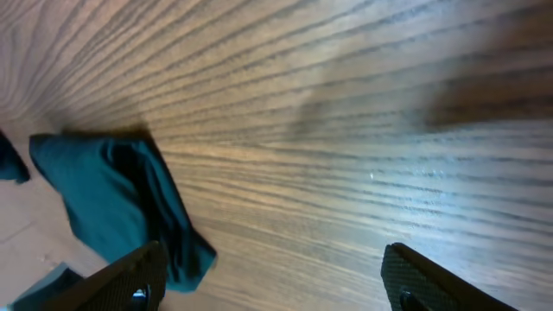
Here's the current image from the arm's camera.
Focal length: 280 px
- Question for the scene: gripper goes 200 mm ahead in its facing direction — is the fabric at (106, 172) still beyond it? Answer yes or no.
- No
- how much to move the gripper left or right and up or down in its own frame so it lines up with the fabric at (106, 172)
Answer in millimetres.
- 137 mm left, 36 mm down
